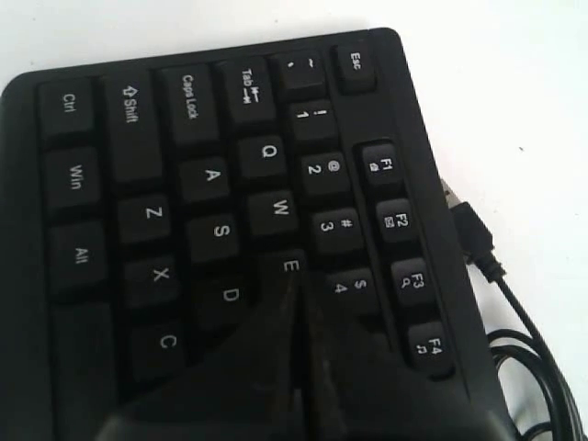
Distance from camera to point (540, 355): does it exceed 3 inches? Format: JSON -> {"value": true}
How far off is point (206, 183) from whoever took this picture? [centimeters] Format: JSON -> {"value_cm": 13.9}
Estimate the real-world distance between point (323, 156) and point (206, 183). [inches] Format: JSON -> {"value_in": 1.5}
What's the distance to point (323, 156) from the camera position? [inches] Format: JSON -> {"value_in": 5.7}
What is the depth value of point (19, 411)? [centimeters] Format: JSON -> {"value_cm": 12.2}
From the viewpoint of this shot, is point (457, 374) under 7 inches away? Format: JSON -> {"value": true}
